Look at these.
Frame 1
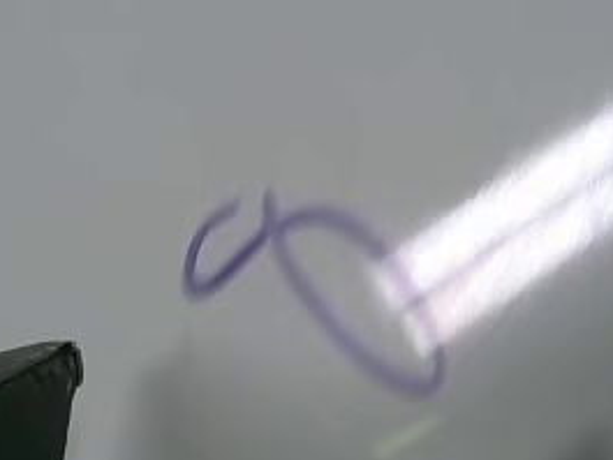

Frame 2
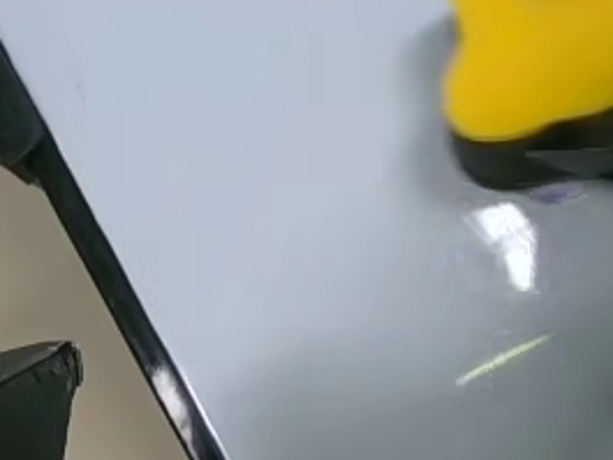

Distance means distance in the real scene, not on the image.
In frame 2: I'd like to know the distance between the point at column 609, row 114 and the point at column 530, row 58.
Straight line: 0.015 meters.
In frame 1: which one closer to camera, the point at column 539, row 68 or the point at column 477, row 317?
The point at column 477, row 317 is nearer.
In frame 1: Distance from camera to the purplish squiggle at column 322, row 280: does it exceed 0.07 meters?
Yes
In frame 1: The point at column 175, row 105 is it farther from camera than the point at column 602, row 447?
Yes
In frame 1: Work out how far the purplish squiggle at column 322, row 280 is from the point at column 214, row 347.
The distance is about 0.019 meters.
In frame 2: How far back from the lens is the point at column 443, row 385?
Roughly 0.143 meters.
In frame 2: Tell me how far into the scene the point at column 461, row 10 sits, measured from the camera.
0.138 meters from the camera.
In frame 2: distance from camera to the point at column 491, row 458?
Depth: 0.139 meters.
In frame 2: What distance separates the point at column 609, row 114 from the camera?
Estimated at 0.125 meters.
